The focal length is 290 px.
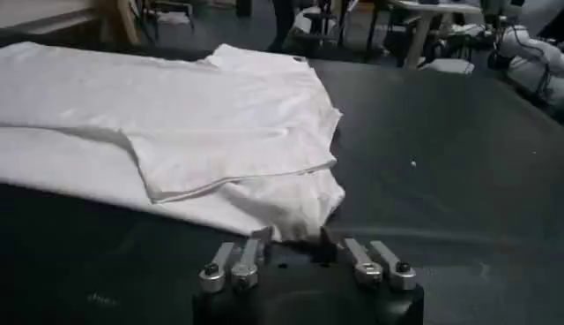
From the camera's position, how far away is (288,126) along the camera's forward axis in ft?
1.114

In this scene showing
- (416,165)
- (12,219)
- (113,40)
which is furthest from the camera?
(113,40)

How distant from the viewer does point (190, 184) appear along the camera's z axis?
242mm

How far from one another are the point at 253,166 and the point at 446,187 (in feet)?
0.639

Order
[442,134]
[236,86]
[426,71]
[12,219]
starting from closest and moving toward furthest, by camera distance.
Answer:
[12,219] < [442,134] < [236,86] < [426,71]

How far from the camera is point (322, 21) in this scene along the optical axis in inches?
74.24

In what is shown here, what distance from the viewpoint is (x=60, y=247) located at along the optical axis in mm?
209

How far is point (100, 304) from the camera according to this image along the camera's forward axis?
178mm

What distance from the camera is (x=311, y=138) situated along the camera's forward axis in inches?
12.46

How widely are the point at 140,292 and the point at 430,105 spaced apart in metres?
0.451

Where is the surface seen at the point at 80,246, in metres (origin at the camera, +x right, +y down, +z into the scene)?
(-0.150, 0.059, 0.210)

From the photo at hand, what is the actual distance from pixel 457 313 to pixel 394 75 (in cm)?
46.1

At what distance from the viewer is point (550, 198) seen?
0.283 meters

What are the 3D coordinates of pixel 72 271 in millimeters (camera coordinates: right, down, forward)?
(-145, 72, 194)

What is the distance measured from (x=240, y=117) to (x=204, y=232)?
0.594 ft

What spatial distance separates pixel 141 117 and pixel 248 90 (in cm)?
15.6

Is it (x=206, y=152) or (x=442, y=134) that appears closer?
(x=206, y=152)

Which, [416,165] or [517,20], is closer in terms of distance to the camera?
[416,165]

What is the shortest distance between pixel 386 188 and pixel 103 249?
0.248m

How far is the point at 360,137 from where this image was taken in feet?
1.176

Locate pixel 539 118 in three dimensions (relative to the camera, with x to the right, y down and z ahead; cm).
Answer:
(38.9, -7.2, 43.1)

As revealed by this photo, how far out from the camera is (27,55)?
20.51 inches

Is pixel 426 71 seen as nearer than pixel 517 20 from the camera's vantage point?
Yes
